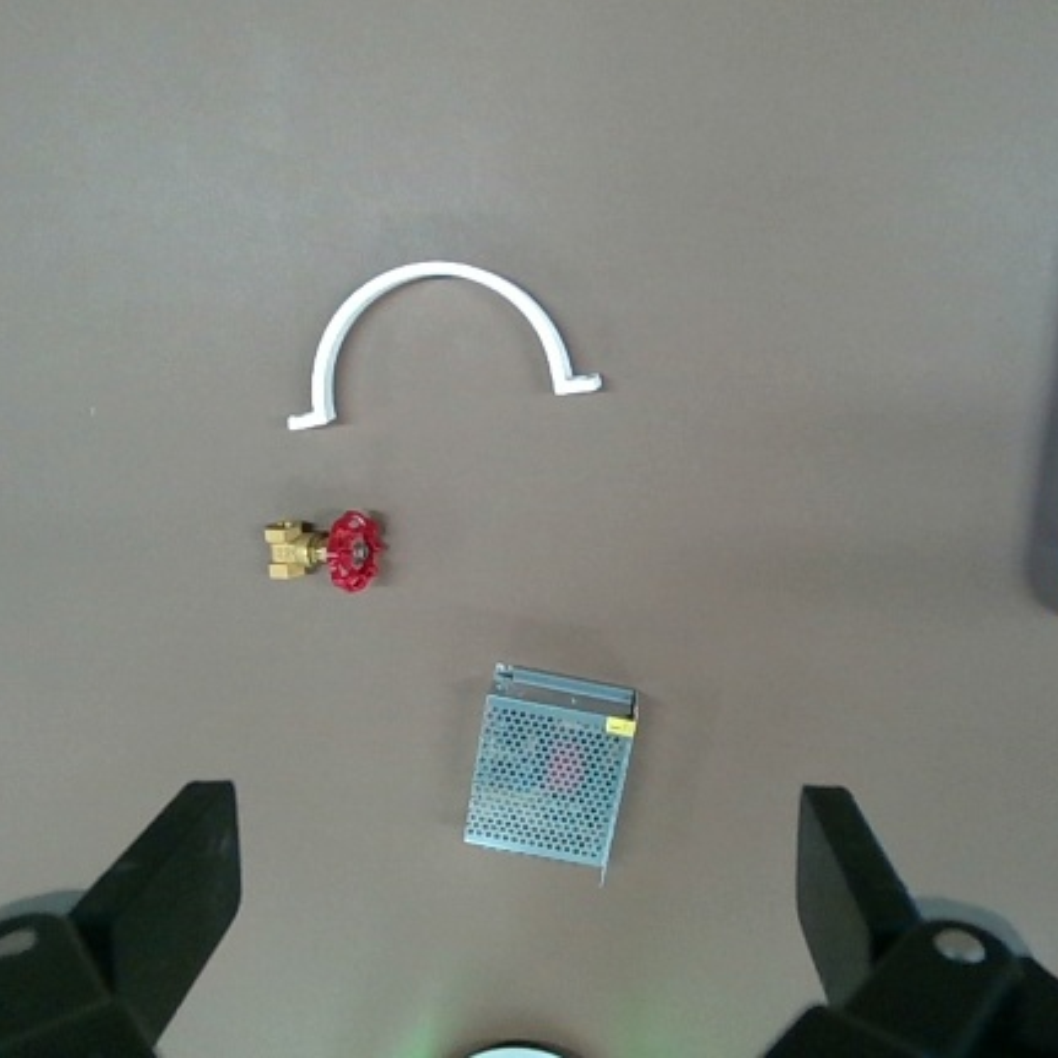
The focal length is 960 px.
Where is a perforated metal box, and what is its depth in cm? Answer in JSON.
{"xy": [556, 740], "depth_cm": 62.1}
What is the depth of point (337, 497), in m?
0.638
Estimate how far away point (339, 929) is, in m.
0.703
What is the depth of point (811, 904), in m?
0.139
